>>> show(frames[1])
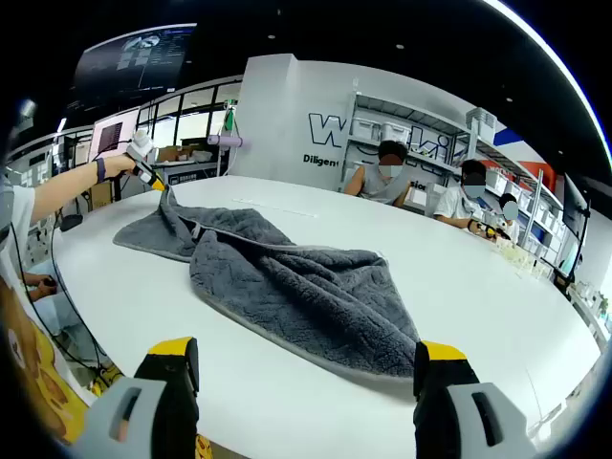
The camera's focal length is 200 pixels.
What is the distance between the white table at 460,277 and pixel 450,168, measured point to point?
93.3 inches
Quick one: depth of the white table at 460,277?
15.2 inches
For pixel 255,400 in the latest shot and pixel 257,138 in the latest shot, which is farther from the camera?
pixel 257,138 in the latest shot
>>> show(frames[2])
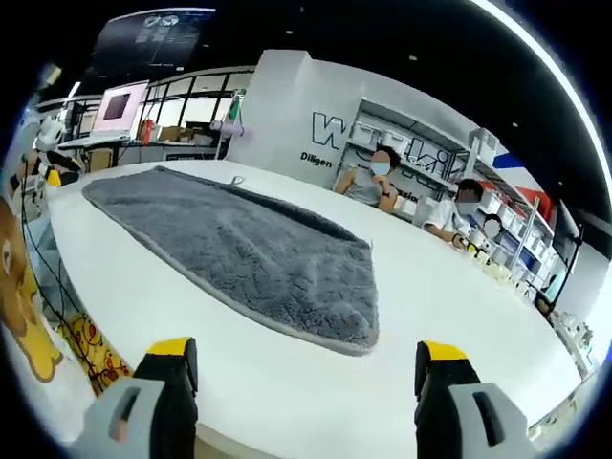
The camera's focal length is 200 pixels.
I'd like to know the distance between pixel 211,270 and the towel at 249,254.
2.4 inches
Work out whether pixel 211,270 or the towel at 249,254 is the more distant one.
the towel at 249,254
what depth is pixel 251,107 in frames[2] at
107.6 inches
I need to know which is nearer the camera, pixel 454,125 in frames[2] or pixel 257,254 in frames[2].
pixel 257,254 in frames[2]
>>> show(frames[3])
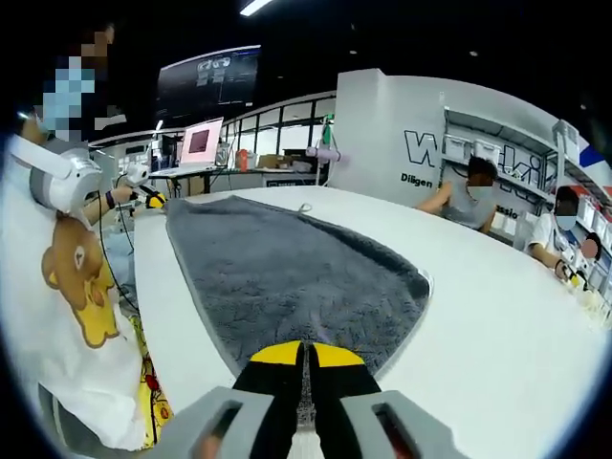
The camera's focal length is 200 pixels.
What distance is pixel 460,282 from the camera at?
11.7 inches
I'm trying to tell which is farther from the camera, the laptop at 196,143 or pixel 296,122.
pixel 296,122
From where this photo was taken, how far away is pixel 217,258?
12.0 inches
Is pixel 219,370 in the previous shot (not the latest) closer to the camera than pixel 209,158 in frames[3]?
yes
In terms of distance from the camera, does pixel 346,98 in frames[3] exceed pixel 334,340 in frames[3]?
yes
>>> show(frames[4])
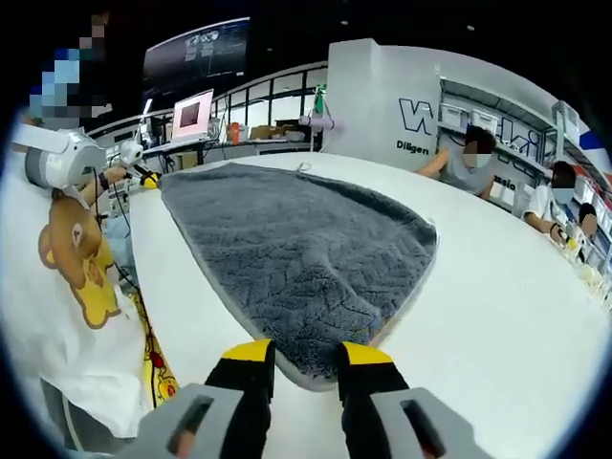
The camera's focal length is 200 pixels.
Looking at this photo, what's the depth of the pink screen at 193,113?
28.0 inches
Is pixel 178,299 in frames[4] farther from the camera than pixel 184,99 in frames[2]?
no
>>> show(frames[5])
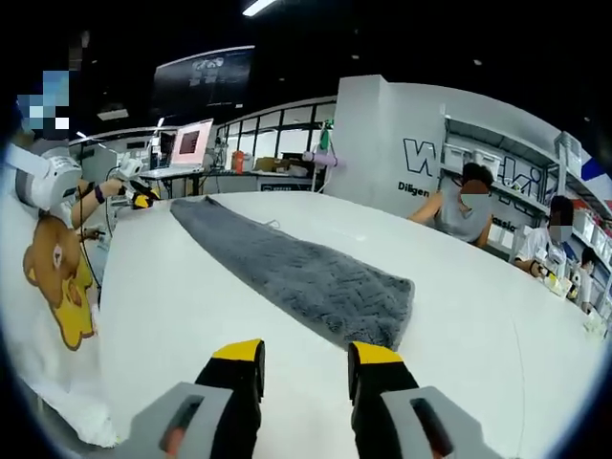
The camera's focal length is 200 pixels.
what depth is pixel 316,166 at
108.6 inches
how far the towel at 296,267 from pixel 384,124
122.0 inches
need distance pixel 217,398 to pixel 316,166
116.6 inches
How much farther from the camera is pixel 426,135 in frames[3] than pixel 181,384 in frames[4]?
89.6 inches
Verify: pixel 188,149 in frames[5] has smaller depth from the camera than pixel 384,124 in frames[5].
yes
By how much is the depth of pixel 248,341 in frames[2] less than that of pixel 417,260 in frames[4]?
2.3 inches
